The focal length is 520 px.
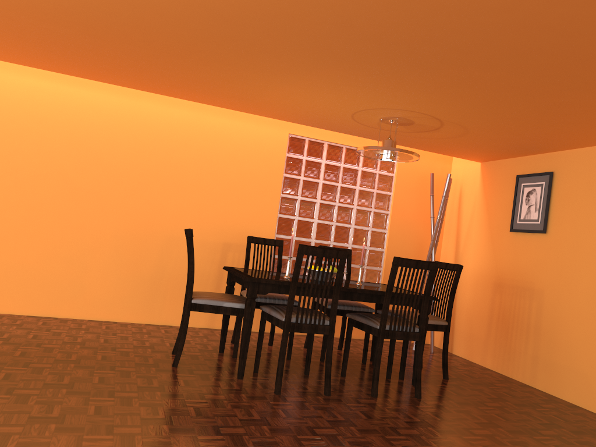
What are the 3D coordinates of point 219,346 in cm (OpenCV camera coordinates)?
(-56, 87, 366)

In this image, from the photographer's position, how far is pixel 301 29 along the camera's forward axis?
2209mm

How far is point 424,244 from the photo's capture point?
490 cm

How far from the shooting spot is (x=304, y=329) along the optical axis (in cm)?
280

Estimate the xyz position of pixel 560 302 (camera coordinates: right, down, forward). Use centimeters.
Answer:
(182, 55, 357)

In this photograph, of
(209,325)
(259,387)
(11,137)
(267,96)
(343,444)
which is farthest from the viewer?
(209,325)

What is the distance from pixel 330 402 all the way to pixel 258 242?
147cm

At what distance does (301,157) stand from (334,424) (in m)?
2.61

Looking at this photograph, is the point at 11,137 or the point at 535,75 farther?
the point at 11,137

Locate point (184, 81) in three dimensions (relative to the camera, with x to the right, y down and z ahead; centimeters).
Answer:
(-72, -90, 326)

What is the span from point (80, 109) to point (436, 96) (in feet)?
8.63

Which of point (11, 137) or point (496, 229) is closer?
point (11, 137)

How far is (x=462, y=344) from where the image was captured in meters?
4.48

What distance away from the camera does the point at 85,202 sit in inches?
154

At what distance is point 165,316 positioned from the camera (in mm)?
4124

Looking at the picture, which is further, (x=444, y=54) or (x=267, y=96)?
(x=267, y=96)

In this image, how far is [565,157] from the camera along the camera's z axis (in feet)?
12.2

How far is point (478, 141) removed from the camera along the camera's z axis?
3.80 m

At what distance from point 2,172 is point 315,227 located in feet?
8.11

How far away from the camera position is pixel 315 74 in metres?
2.78

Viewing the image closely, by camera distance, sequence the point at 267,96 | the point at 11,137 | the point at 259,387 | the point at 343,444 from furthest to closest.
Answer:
the point at 11,137, the point at 267,96, the point at 259,387, the point at 343,444

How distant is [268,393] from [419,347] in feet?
3.08

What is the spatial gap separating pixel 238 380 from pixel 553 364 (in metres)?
2.20
